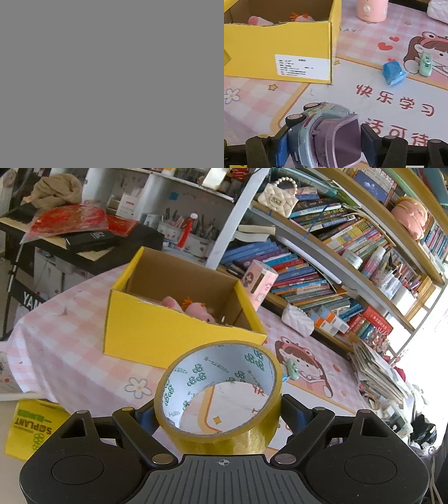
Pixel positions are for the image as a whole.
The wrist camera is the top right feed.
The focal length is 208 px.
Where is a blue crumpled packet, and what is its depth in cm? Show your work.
Position in the image: (392, 73)
Opposite edges: (383, 77), (401, 68)
Apparent size = √((401 − 383)² + (77 − 68)²) = 20 px
Physical size ≈ 3.6 cm
Depth = focal length × physical size ÷ apparent size = 208 × 3.6 ÷ 20 = 37.4 cm
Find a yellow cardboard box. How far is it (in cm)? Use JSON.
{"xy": [277, 43], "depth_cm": 30.8}
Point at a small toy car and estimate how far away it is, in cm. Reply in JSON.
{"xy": [318, 139], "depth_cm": 11.4}
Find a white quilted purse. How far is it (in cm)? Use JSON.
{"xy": [446, 11], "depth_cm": 50.8}
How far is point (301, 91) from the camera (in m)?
0.343
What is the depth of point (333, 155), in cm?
10.8
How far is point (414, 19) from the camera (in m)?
0.555
